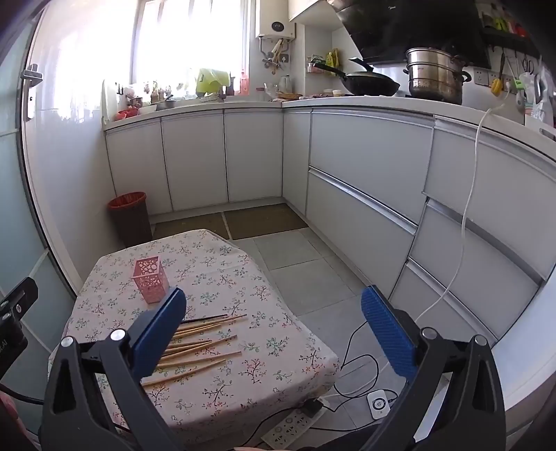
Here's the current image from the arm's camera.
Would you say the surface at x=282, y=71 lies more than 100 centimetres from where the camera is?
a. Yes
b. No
a. Yes

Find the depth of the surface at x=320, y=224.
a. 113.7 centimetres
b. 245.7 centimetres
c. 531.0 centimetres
a. 113.7 centimetres

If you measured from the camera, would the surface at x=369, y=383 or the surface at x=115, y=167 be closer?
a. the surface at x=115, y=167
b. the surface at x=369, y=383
b. the surface at x=369, y=383

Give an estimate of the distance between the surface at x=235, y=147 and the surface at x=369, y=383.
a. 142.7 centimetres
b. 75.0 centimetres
a. 142.7 centimetres

